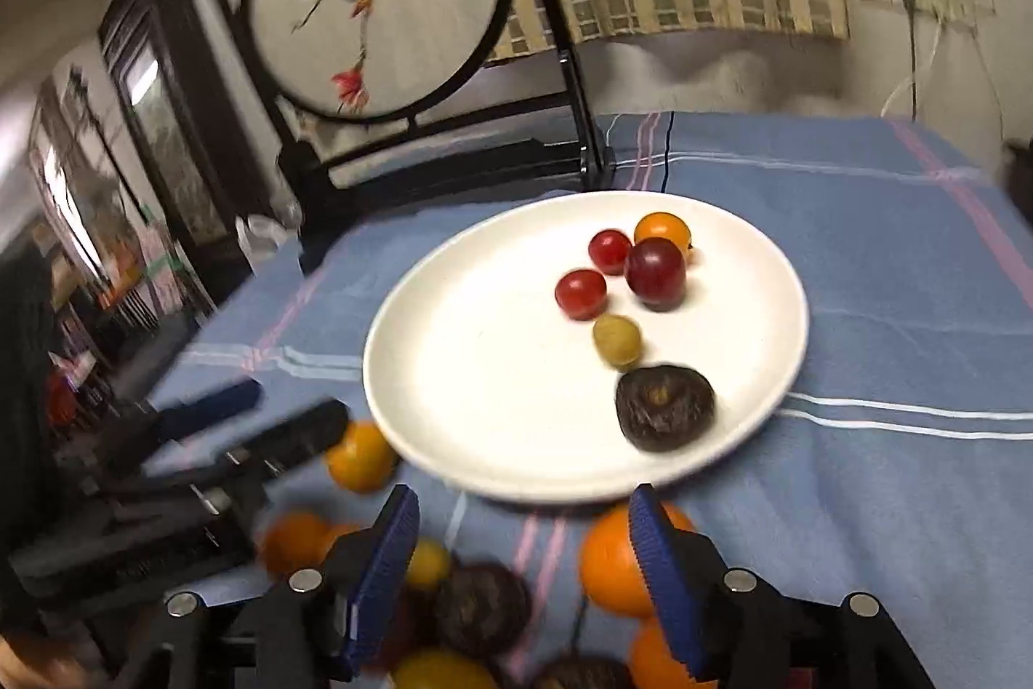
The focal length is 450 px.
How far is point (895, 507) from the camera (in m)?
0.14
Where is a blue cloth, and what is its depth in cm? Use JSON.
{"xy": [892, 428], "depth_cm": 16.2}
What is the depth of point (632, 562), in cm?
13.6
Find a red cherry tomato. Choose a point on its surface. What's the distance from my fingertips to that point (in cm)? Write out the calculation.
Where the fingertips would meet: pixel (528, 503), depth ≈ 12.9 cm
Red cherry tomato: pixel (581, 292), depth ≈ 25.4 cm
Ahead = object depth - fingertip depth = 25.4 - 12.9 = 12.5 cm
Right of the fingertips ≈ 3.1 cm
Down from the fingertips ≈ -8.6 cm
Distance = √(ahead² + right² + down²) = √(12.5² + 3.1² + (-8.6)²) = 15.5 cm
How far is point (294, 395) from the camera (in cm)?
31.1
